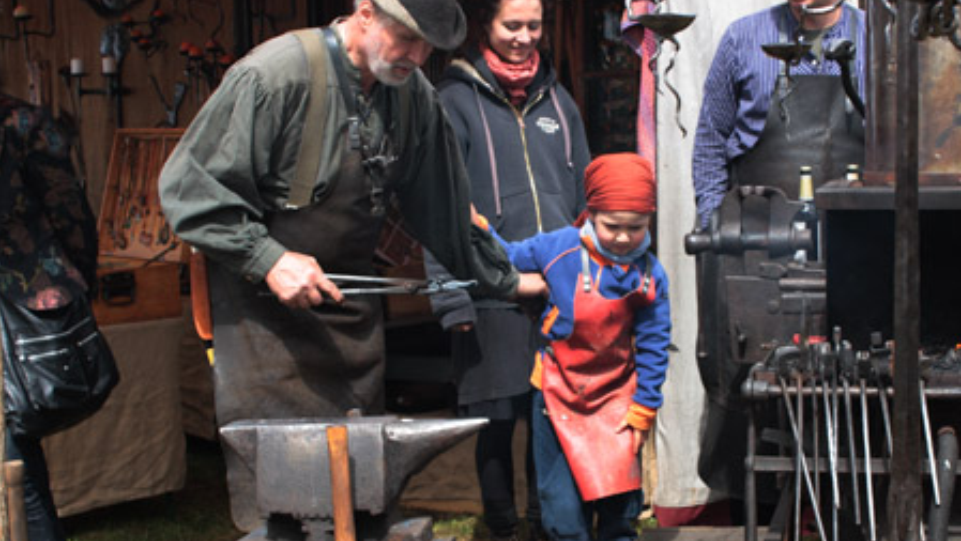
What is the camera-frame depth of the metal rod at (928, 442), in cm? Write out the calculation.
Edges: (919, 380), (938, 505)
Physical size across the line of sight ≈ 29.9 cm
Size in pixels = √((938 - 919)² + (505 - 380)²) = 126 px
Focal length ≈ 1360 px
Depth = focal length × physical size / size in pixels = 1360 × 29.9 / 126 = 322.7 cm
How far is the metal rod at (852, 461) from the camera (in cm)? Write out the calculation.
Edges: (844, 379), (859, 525)
Physical size across the line of sight ≈ 34.7 cm
Size in pixels = √((859 - 844)² + (525 - 379)²) = 147 px
Depth = focal length × physical size / size in pixels = 1360 × 34.7 / 147 = 321.0 cm
